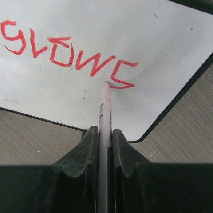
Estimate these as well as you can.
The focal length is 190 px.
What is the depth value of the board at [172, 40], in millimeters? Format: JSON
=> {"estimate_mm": 132}
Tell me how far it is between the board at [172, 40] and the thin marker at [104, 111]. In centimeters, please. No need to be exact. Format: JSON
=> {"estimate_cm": 7}
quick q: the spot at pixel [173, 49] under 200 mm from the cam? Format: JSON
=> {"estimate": true}
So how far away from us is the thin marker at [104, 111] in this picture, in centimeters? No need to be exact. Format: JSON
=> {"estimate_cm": 15}
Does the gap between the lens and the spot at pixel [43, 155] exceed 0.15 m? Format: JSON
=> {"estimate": true}
